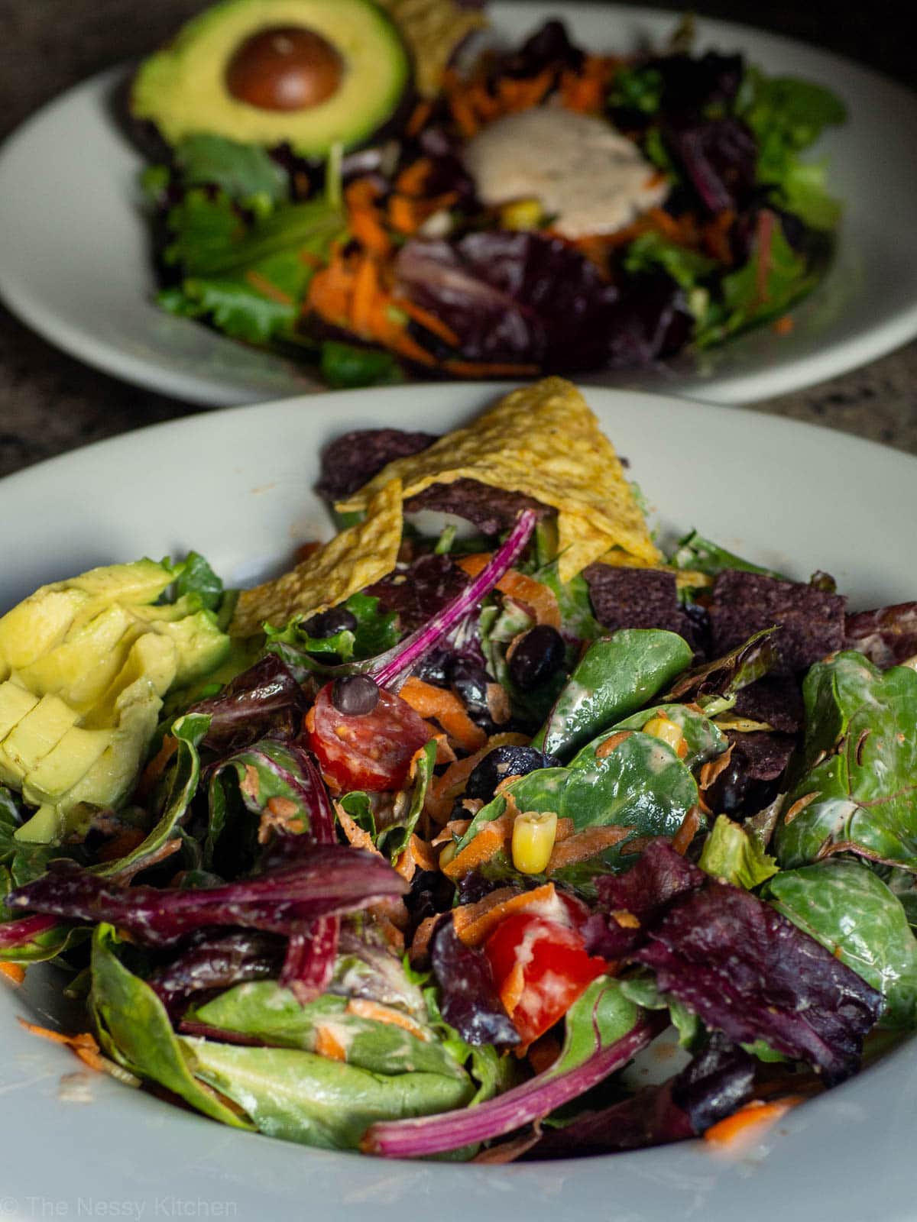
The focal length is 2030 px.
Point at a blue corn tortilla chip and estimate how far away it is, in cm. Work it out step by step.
Location: (477, 504)
Edge pixels: (405, 501), (552, 512)
Apparent size = sqrt((552 - 405)**2 + (512 - 501)**2) = 147 px
Actual size ~ 3.5 cm
Distance = focal length * actual size / apparent size = 2030 * 3.5 / 147 = 48.3 cm
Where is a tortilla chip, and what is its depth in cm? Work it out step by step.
Location: (538, 468)
Edge pixels: (389, 463), (639, 507)
Apparent size = sqrt((639 - 389)**2 + (507 - 463)**2) = 254 px
Actual size ~ 6.0 cm
Distance = focal length * actual size / apparent size = 2030 * 6.0 / 254 = 48.0 cm
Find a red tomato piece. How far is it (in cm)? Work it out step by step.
Location: (539, 971)
Edge pixels: (529, 913), (547, 1029)
Apparent size = sqrt((547 - 529)**2 + (1029 - 913)**2) = 117 px
Actual size ~ 2.2 cm
Distance = focal length * actual size / apparent size = 2030 * 2.2 / 117 = 38.2 cm
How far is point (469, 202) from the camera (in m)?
0.656
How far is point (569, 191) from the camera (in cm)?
64.2
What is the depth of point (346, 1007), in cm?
36.2
